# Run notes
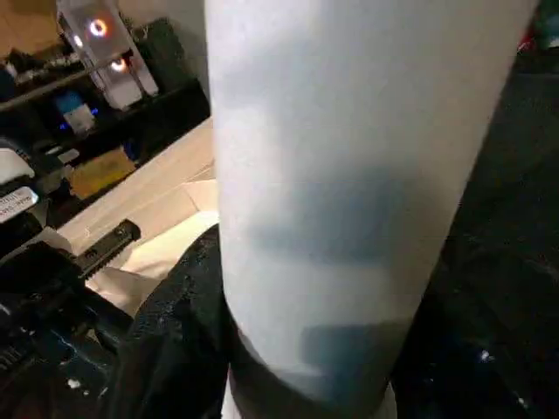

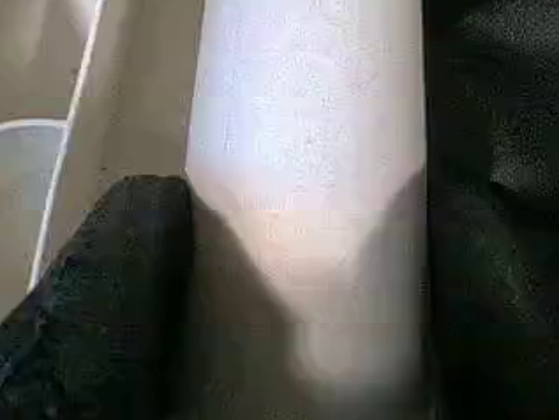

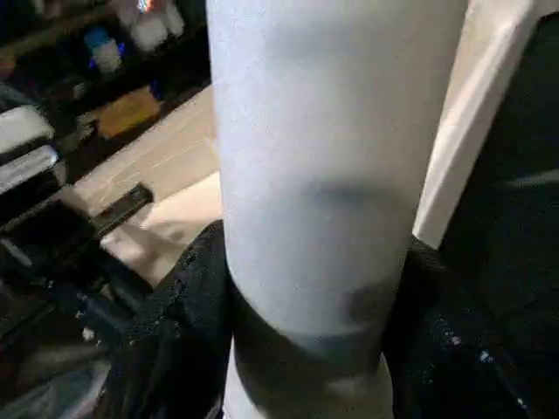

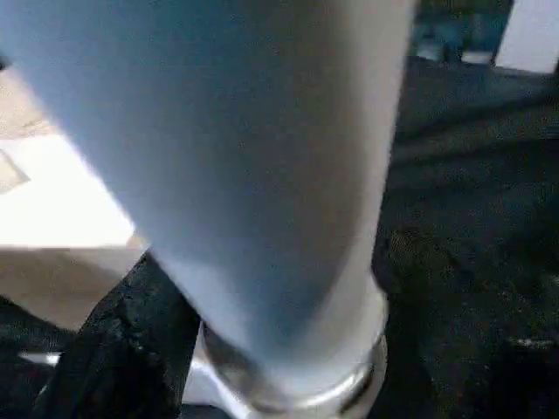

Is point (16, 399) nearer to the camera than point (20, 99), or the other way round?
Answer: Point (16, 399)
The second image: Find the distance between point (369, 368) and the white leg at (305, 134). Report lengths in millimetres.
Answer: Approximately 32 millimeters
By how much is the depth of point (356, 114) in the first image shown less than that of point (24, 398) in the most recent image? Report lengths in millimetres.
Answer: 110 millimeters
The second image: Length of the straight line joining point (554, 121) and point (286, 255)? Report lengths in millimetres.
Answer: Approximately 101 millimeters
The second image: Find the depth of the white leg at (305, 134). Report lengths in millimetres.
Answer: Approximately 97 millimeters
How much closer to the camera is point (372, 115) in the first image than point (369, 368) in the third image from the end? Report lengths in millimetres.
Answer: 50 millimeters
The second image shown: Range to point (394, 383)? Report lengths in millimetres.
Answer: Approximately 93 millimeters
